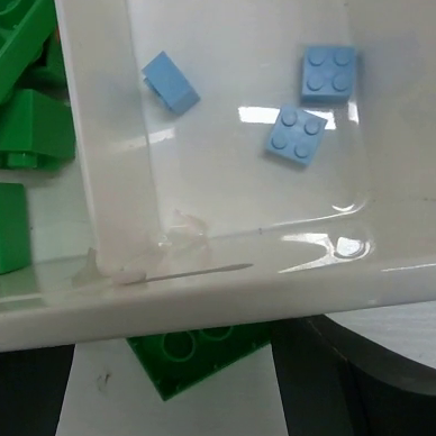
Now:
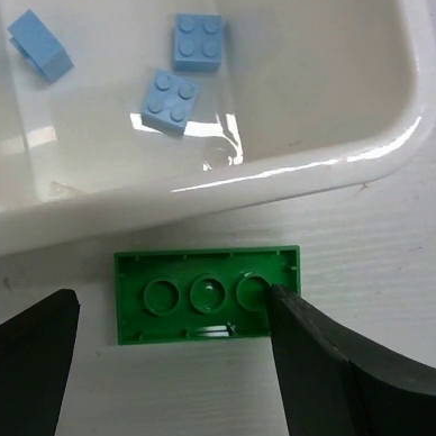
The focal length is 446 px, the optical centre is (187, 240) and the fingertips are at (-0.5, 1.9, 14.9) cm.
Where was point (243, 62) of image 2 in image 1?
[375, 90]
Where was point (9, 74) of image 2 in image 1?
[141, 108]
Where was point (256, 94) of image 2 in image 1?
[388, 126]
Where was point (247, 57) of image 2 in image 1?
[381, 85]
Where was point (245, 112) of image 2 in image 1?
[374, 146]
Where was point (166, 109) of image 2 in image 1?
[291, 145]
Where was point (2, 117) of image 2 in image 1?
[133, 148]
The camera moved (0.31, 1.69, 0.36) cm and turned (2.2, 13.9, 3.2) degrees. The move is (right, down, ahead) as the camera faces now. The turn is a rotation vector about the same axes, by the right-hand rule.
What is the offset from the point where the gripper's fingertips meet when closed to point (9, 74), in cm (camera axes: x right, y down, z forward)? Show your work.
Same point in image 1: (141, 108)
Lens distortion: small
With the camera's turn undone = (141, 108) rotated by (-2.2, -13.9, -3.2) degrees = (20, 125)
Shift in y = 125 - 74 = 51 px
Pixels from centre = 125 - 240 = -115 px
Depth = (focal length × move down - pixels from centre × move ahead) / shift = (446 × 1.69 - (-115) × 0.36) / 51 = (753.74 - (-41.4)) / 51 = 795.14 / 51 = 15.6 cm
Right of the camera = (x - centre x) × depth / focal length = (9 - 187) × 15.6 / 446 = -6.2 cm
Down from the camera = (y - centre y) × depth / focal length = (74 - 240) × 15.6 / 446 = -5.8 cm
Offset = (right, down, depth) - fingertips = (-6.2, -5.8, 15.6) - (-0.5, 1.9, 14.9) = (-5.7, -7.7, 0.7) cm
Between the fingers? no
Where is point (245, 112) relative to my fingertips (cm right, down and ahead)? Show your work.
Same point in image 1: (374, 146)
Lens distortion: small
With the camera's turn undone = (374, 146) rotated by (-2.2, -13.9, -3.2) degrees = (251, 163)
Shift in y = 163 - 112 = 51 px
Pixels from centre = 163 - 240 = -77 px
Depth = (focal length × move down - pixels from centre × move ahead) / shift = (446 × 1.69 - (-77) × 0.36) / 51 = (753.74 - (-27.72)) / 51 = 781.46 / 51 = 15.3 cm
Right of the camera = (x - centre x) × depth / focal length = (245 - 187) × 15.3 / 446 = 2.0 cm
Down from the camera = (y - centre y) × depth / focal length = (112 - 240) × 15.3 / 446 = -4.4 cm
Offset = (right, down, depth) - fingertips = (2.0, -4.4, 15.3) - (-0.5, 1.9, 14.9) = (2.5, -6.3, 0.4) cm
Between the fingers? no
